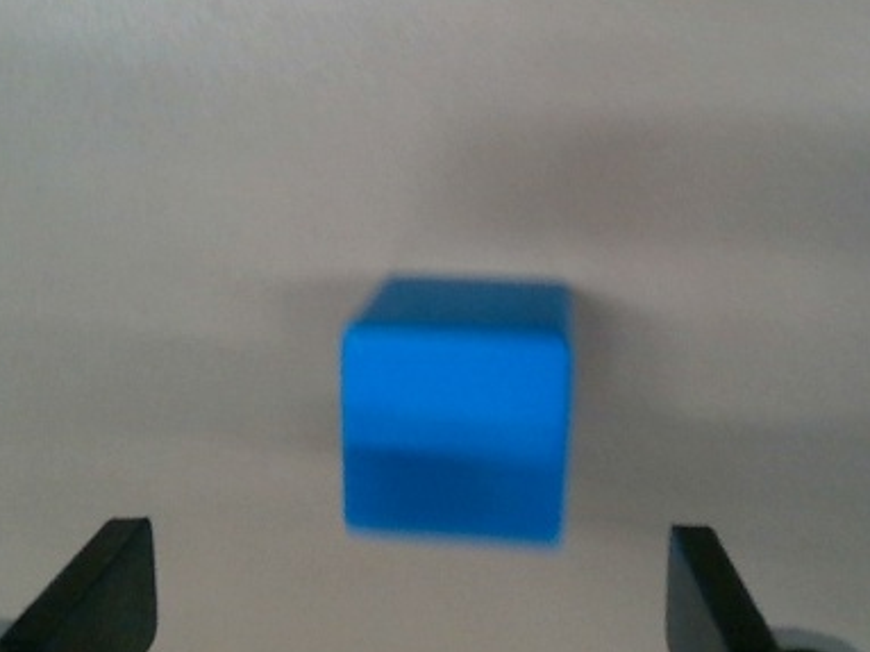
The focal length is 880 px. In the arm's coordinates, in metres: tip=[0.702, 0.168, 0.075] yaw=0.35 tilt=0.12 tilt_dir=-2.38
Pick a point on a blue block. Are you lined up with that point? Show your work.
Blue block: pixel (455, 364)
Spot straight below the gripper: (440, 479)
Offset right in the image ~ 0.004 m
Offset up in the image ~ 0.026 m
Image right, in the arm's axes = (cos(yaw), sin(yaw)) = (cos(0.35), sin(0.35)) = (0.939, 0.343)
Image up, in the arm's axes = (-sin(yaw), cos(yaw)) = (-0.343, 0.939)
Move = offset right * image right + offset up * image up = 0.004 * (0.939, 0.343) + 0.026 * (-0.343, 0.939) = (-0.005, 0.026) m
New position = tip + move = (0.702, 0.168) + (-0.005, 0.026) = (0.697, 0.194) m
Distance to move = sqrt((-0.005)**2 + 0.026**2) = 0.026 m
Lined up (within 0.02 m)? 0.026 >= 0.02, so no
